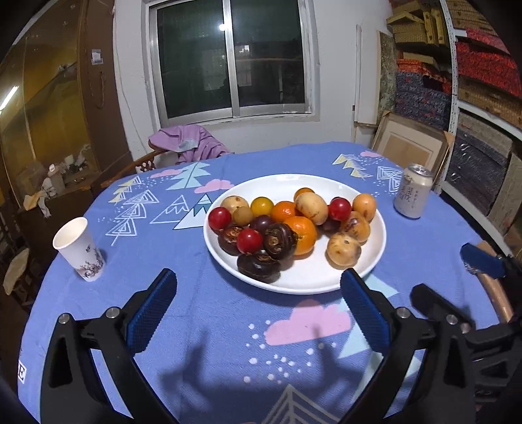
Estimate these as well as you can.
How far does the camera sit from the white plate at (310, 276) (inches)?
8.7

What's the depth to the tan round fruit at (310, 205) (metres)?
0.236

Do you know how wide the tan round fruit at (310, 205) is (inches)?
1.8

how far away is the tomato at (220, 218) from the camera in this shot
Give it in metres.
0.261

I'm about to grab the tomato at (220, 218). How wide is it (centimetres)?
3.3

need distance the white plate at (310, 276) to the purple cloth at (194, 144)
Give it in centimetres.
95.6

